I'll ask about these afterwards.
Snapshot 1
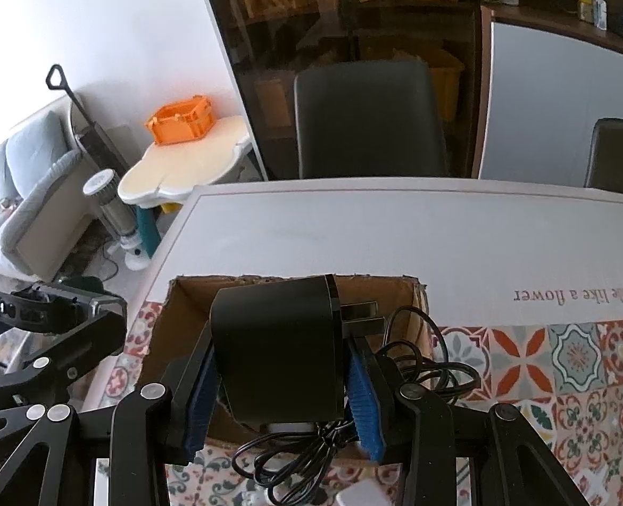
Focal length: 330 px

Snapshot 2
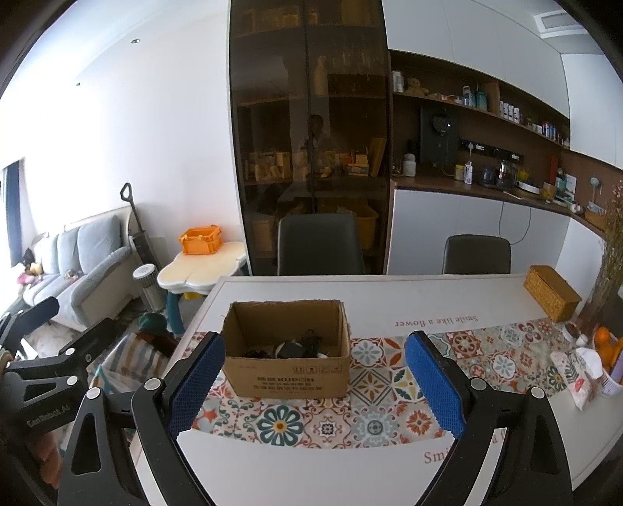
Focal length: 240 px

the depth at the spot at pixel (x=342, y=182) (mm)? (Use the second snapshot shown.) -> 1297 mm, roughly.
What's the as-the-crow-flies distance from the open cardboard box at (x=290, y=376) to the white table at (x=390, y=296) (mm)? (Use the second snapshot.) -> I'd say 452 mm.
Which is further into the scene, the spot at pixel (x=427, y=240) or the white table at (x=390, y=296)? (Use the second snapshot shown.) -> The more distant is the spot at pixel (x=427, y=240).
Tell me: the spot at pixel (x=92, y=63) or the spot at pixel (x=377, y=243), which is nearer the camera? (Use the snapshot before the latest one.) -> The spot at pixel (x=377, y=243), it seems.
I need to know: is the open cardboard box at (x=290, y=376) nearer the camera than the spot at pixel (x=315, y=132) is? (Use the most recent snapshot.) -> Yes.
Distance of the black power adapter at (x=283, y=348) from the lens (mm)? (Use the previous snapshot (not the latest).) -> Looks like 99 mm.
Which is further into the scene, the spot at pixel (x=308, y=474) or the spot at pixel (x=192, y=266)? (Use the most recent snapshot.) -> The spot at pixel (x=192, y=266), it's more distant.
